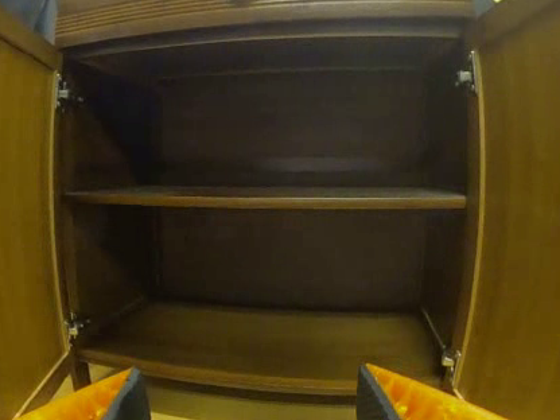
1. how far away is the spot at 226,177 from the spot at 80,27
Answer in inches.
It's about 17.5 in.
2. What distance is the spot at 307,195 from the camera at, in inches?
Around 19.8 in.
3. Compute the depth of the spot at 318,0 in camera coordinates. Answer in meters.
Depth: 0.428 m.
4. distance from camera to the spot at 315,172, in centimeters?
I'd estimate 80.5 cm.
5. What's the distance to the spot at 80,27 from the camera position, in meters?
About 0.449 m.
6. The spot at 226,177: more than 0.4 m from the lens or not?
yes
